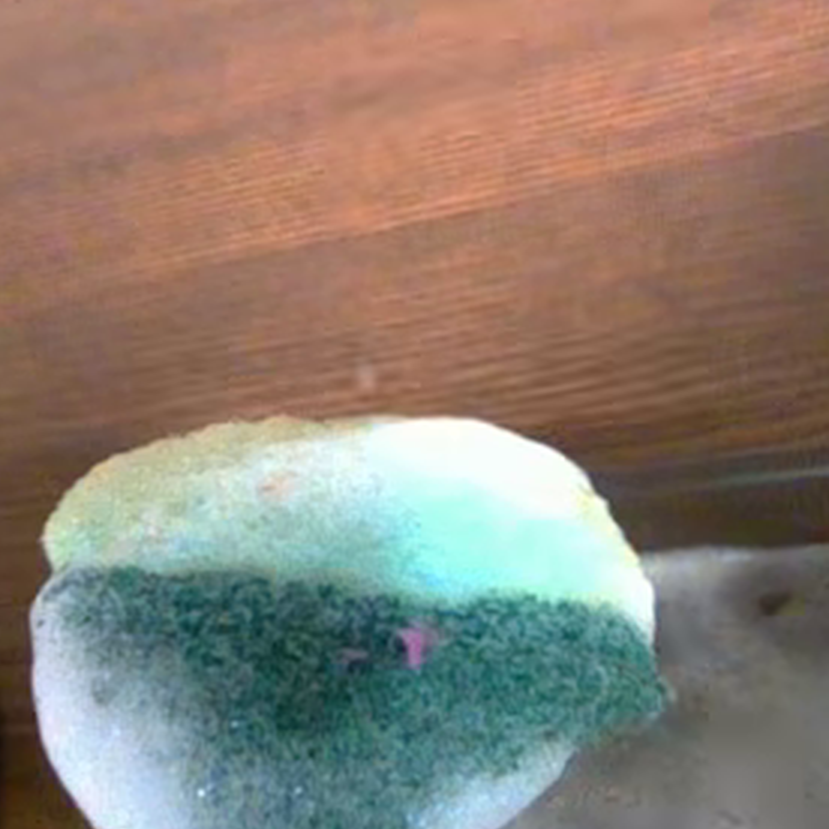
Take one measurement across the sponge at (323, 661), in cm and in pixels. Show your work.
True size: about 4.5 cm
Edge pixels: (115, 458), (493, 826)
Size in pixels = sqrt((493 - 115)^2 + (826 - 458)^2) = 528 px
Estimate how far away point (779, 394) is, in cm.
18.1
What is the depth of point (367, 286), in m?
0.216
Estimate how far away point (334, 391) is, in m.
0.209
